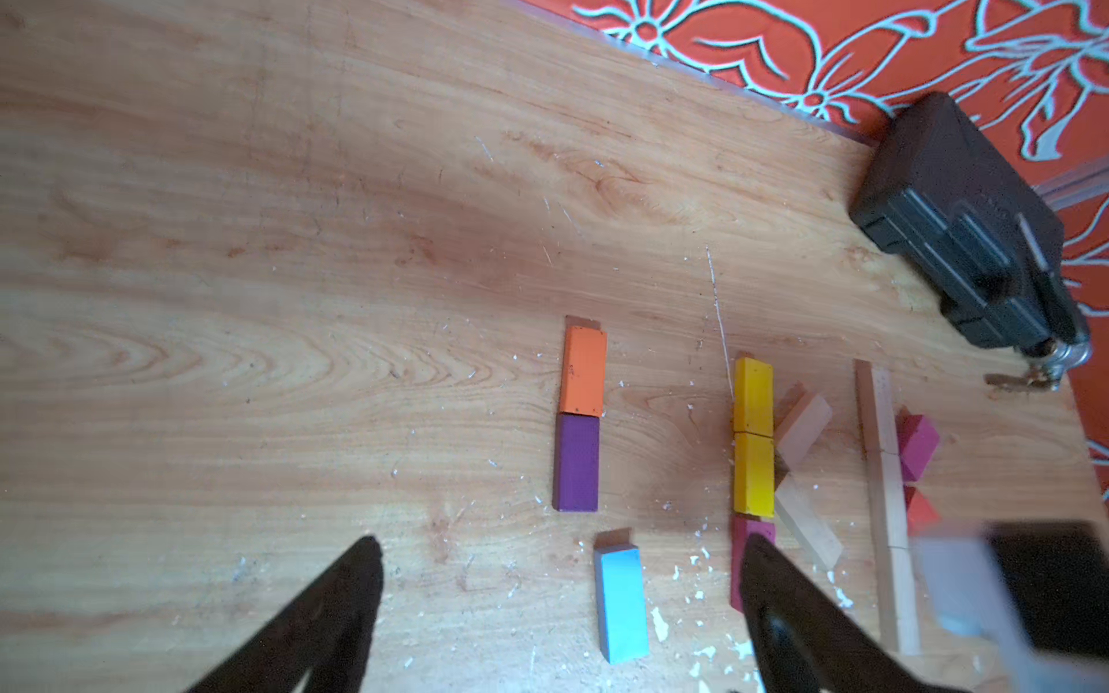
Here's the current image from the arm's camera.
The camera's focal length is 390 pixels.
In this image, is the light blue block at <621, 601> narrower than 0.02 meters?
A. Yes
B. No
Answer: B. No
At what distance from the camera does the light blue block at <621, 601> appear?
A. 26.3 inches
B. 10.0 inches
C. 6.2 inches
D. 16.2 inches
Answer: B. 10.0 inches
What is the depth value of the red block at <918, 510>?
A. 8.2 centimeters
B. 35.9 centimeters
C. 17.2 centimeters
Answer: B. 35.9 centimeters
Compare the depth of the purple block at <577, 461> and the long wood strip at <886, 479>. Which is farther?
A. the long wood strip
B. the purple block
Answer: A. the long wood strip
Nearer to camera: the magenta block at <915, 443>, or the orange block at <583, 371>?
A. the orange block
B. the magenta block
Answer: A. the orange block
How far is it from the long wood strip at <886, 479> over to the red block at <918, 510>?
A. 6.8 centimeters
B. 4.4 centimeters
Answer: B. 4.4 centimeters
